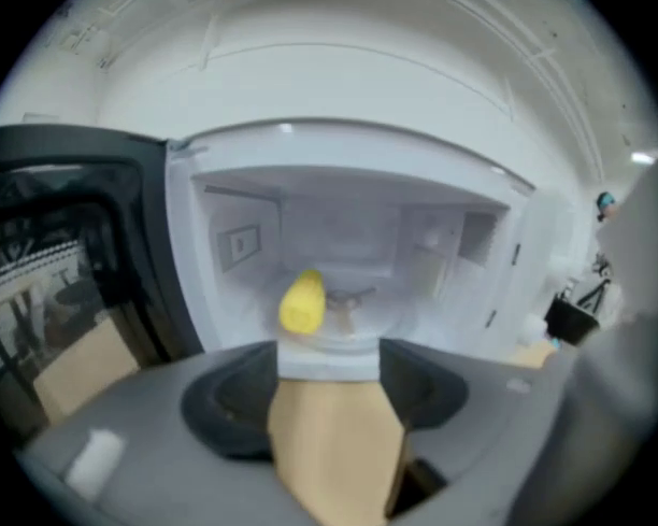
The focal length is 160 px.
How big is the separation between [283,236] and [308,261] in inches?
3.41

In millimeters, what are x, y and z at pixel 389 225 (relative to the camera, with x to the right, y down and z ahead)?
(146, -90, 371)

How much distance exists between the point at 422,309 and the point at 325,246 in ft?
0.812

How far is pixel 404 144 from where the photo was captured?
0.084 meters

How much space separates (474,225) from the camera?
0.153 meters

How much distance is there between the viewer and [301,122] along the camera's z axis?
3.13 inches

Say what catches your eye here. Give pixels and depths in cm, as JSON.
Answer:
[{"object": "yellow corn cob", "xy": [301, 301], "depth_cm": 16.9}]

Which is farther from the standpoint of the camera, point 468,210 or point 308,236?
point 308,236

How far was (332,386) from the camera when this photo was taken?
166 mm

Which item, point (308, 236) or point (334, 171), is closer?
point (334, 171)

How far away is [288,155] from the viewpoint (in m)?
0.089

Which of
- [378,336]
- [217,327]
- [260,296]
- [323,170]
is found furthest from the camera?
[260,296]

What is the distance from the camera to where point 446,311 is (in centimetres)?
19.2

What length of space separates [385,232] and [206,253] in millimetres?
360

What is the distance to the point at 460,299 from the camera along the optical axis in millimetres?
170

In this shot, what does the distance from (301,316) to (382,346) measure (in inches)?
3.74

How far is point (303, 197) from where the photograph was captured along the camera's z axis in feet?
1.149

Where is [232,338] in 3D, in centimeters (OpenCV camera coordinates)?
(-10.6, 8.4, 15.4)
